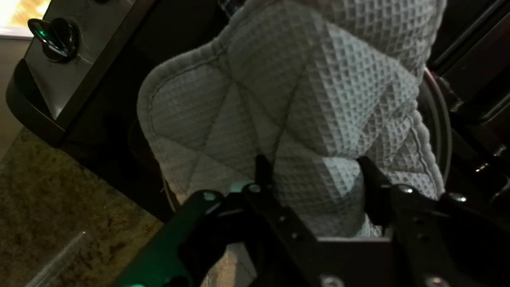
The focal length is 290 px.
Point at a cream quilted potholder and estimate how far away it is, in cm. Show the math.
Pixel: (246, 107)
Endpoints: (138, 118), (422, 118)
Span in pixels = 422 − 138 = 284 px
Physical span ≈ 15.9 cm
Distance = focal length × physical span / span in pixels = 290 × 15.9 / 284 = 16.2 cm
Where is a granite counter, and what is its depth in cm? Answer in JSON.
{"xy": [67, 203], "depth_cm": 34.2}
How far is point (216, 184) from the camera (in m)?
0.168
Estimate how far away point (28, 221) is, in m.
0.351
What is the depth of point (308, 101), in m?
0.127
